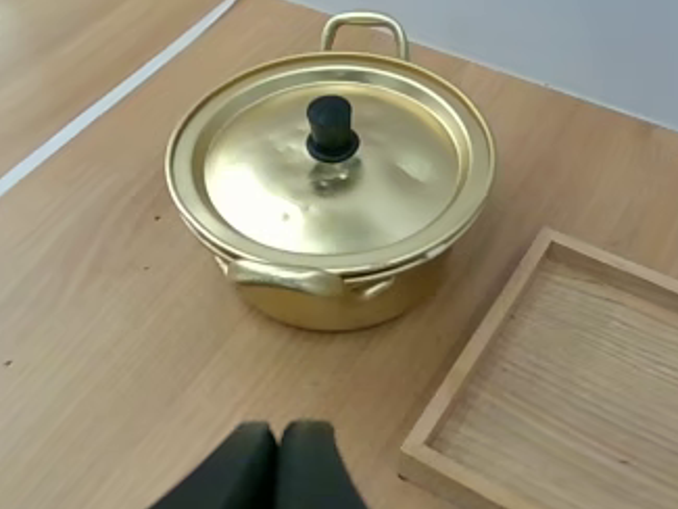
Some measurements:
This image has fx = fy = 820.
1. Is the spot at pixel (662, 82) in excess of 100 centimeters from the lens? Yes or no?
no
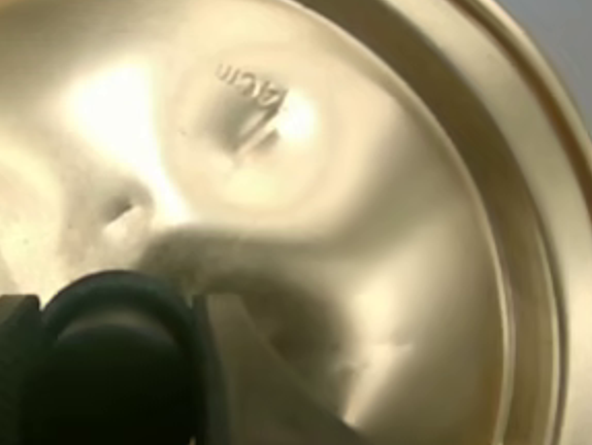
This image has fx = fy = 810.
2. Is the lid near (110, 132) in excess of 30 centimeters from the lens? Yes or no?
no
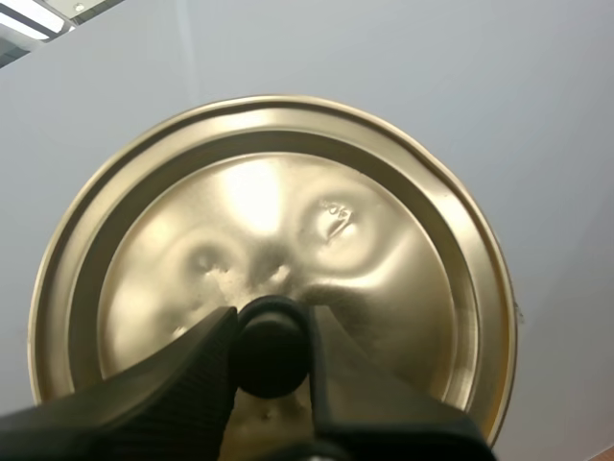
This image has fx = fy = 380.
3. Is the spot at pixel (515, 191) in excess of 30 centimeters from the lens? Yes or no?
yes
